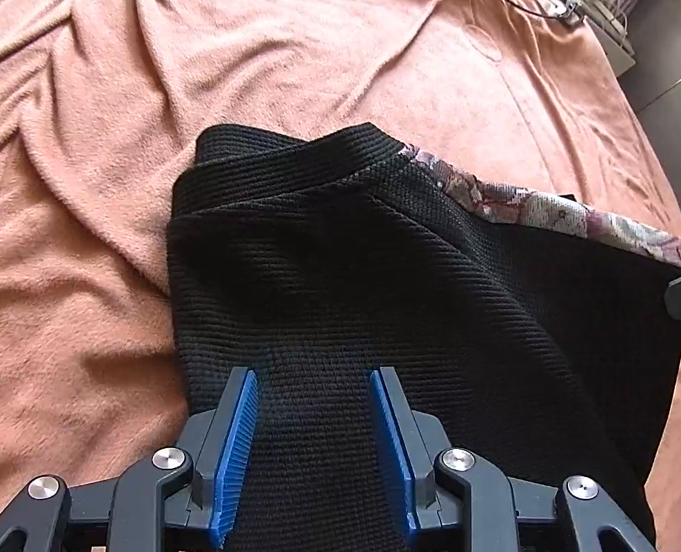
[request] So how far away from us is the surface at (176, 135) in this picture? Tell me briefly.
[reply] 18.5 cm or so.
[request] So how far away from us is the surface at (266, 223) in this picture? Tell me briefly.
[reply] 13.9 cm or so.
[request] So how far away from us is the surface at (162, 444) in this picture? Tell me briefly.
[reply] 13.3 cm or so.
